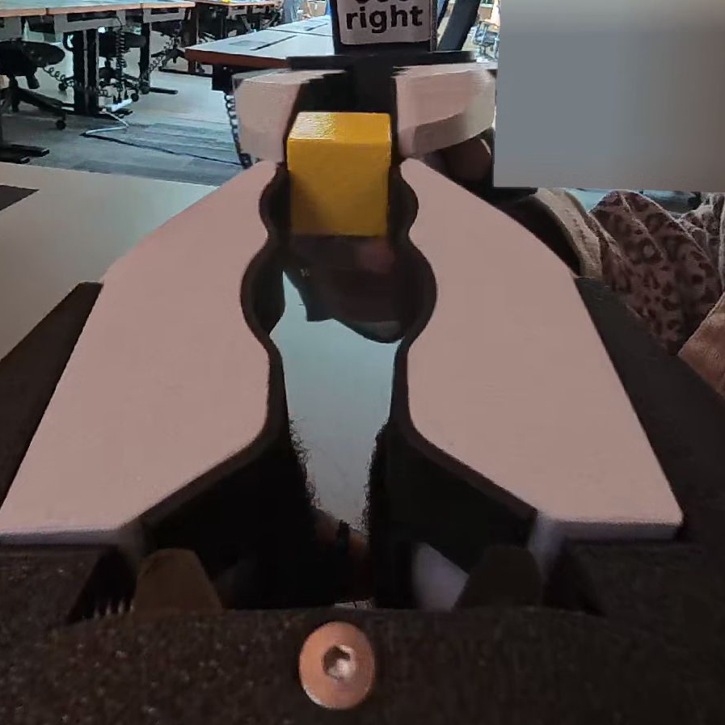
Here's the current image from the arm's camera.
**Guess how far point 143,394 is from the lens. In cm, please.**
7.9 centimetres.

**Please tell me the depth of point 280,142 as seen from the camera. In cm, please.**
13.2 centimetres.

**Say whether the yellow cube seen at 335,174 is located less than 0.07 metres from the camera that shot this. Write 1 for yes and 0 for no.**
0

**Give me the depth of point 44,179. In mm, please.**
754 millimetres.

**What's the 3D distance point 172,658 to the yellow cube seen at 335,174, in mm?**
88 millimetres.

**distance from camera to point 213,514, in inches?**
2.9 inches.

